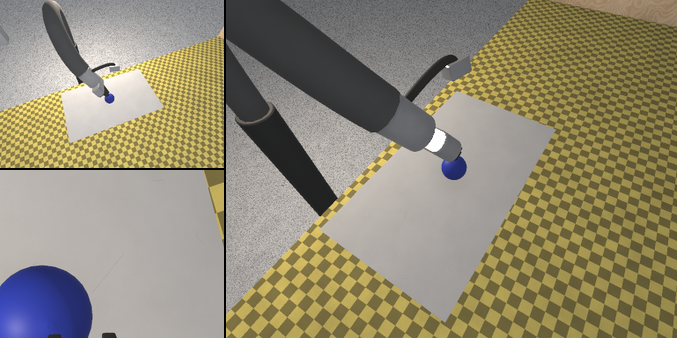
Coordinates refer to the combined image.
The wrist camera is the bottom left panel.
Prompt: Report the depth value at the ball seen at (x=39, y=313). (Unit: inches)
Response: 6.1 inches

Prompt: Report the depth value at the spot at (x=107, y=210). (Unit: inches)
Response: 8.5 inches

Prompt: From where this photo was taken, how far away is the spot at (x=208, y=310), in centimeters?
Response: 24.1 centimeters

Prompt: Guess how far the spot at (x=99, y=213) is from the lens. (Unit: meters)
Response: 0.215 meters

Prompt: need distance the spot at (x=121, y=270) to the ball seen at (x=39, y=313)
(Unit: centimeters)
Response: 7.8 centimeters

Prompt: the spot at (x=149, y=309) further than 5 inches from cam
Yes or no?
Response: yes

